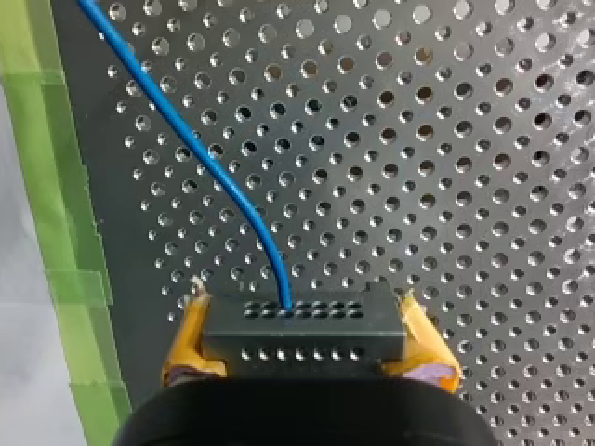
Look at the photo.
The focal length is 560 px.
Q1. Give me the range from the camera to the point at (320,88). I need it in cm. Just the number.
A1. 31

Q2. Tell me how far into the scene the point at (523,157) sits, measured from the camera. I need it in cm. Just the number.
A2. 31

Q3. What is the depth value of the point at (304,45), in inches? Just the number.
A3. 12

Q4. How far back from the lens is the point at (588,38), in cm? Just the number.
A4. 29

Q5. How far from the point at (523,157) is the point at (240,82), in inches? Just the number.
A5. 6

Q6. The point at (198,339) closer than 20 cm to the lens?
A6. yes

